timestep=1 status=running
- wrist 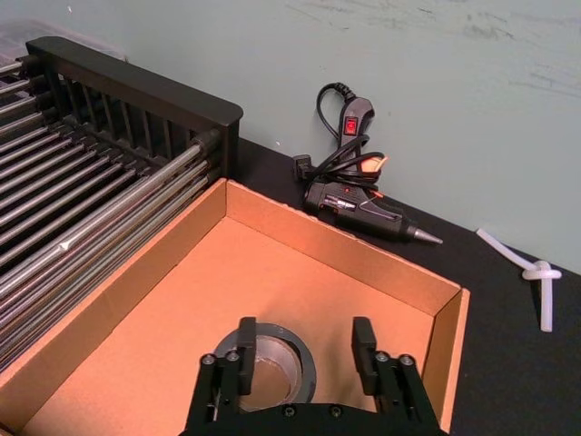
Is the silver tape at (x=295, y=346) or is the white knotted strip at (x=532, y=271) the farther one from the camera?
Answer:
the white knotted strip
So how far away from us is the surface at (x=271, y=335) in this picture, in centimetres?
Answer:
approx. 21.1 cm
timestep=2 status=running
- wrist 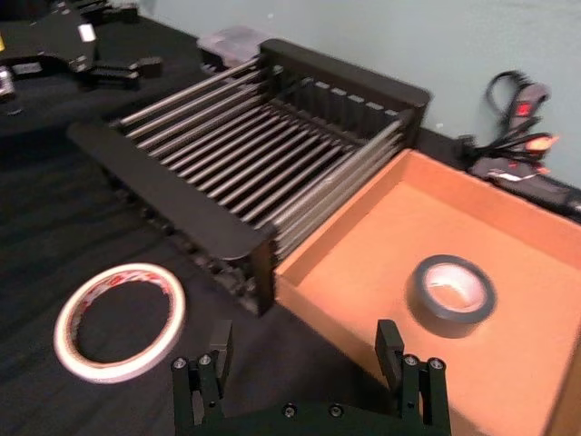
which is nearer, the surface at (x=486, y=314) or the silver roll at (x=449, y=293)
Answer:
the surface at (x=486, y=314)
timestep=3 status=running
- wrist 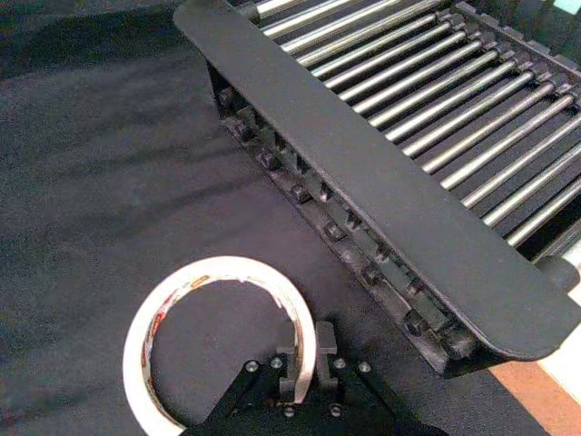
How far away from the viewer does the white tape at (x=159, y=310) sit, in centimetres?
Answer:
approx. 18.4 cm
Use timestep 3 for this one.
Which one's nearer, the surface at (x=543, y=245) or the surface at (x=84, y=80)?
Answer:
the surface at (x=543, y=245)
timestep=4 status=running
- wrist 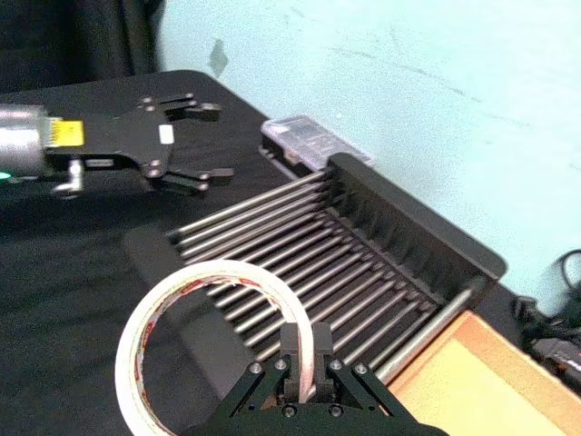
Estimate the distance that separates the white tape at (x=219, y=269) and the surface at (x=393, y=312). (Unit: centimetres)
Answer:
approx. 23.7 cm
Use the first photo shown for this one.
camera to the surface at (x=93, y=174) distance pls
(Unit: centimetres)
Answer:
approx. 31.8 cm
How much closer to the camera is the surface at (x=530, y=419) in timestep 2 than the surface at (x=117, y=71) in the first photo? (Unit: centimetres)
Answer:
6.5 cm
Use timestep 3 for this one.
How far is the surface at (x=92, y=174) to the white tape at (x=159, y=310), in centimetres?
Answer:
approx. 11.7 cm
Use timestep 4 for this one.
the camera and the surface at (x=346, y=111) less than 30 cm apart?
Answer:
no
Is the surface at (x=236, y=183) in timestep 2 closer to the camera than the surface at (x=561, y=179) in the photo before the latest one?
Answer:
no
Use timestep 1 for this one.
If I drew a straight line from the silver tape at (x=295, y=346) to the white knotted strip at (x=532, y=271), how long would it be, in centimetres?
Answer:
approx. 22.3 cm
